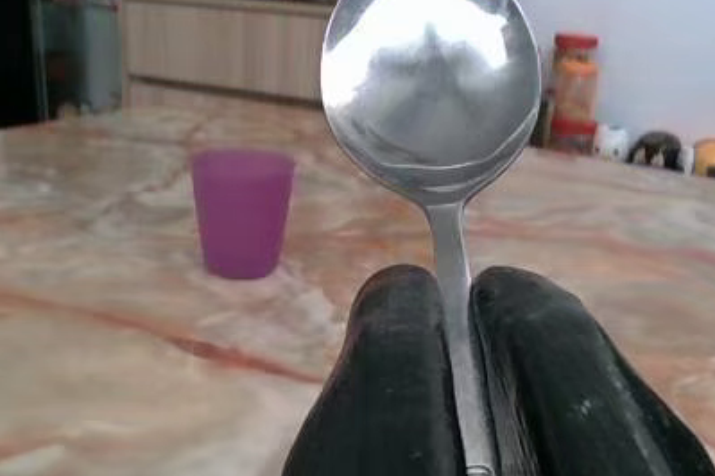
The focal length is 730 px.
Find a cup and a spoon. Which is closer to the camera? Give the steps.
Cup: pixel (246, 235), depth ≈ 47.3 cm
Spoon: pixel (429, 61), depth ≈ 12.7 cm
Compare the depths: 12.7 < 47.3
Closer to the camera: spoon
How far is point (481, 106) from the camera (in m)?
0.126
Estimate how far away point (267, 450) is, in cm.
32.0
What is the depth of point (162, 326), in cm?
42.0
